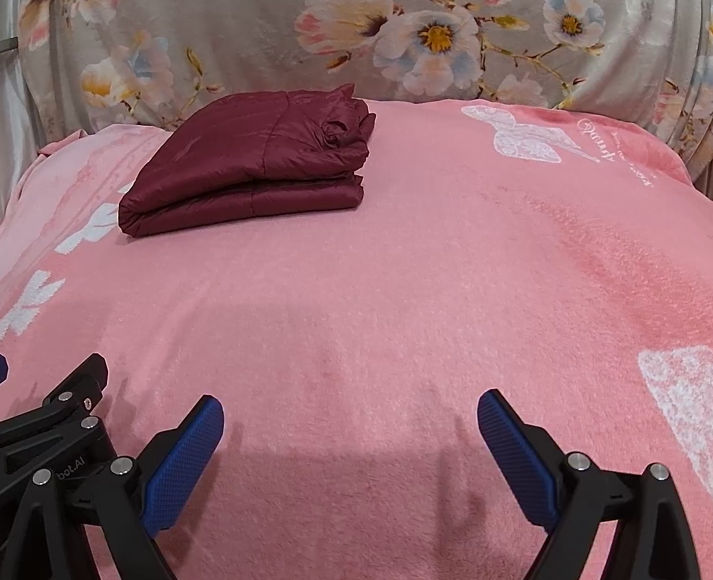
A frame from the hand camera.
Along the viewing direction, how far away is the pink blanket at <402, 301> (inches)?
7.6 inches.
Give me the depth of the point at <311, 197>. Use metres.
0.275 metres.
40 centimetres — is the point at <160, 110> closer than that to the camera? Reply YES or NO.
NO.
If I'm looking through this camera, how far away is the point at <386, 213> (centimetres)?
27.5 centimetres.
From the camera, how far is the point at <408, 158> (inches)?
14.7 inches.
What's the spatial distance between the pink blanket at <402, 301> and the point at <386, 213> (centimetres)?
10.8 centimetres.
